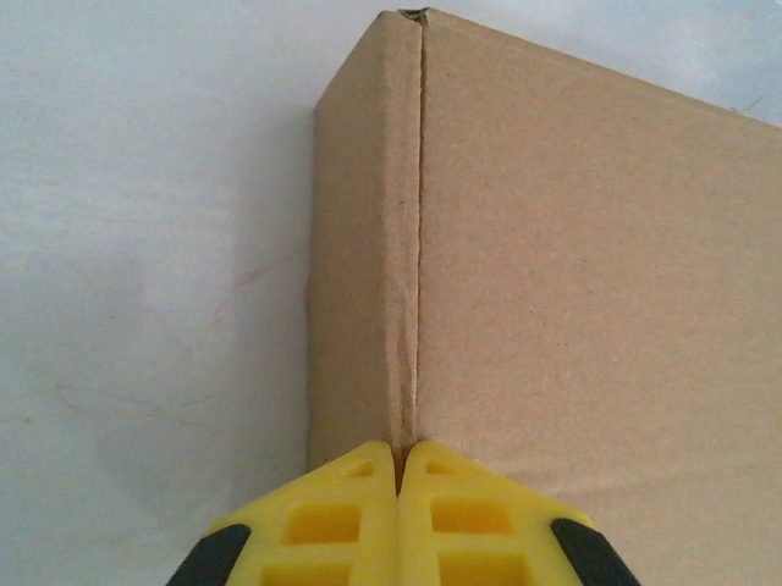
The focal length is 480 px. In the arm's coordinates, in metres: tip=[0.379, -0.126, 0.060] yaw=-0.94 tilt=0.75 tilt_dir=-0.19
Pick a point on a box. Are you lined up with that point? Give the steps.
Box: at (587, 269)
Where the gripper would land if it went straight down: (331, 438)
Error right in the image ≈ 0.047 m
Error up in the image ≈ 0.041 m
Image right, in the arm's axes = (cos(yaw), sin(yaw)) = (cos(-0.94), sin(-0.94)) = (0.590, -0.808)
Image up, in the arm's axes = (-sin(yaw), cos(yaw)) = (0.808, 0.590)
Move = error right × image right + error up × image up = 0.047 × (0.590, -0.808) + 0.041 × (0.808, 0.590) = (0.061, -0.014) m
Goal = tip + move = (0.379, -0.126) + (0.061, -0.014) = (0.440, -0.140) m
Distance to move = √(0.061² + (-0.014)²) = 0.063 m
Lined up (within 0.02 m)? 0.063 ≥ 0.02, so no
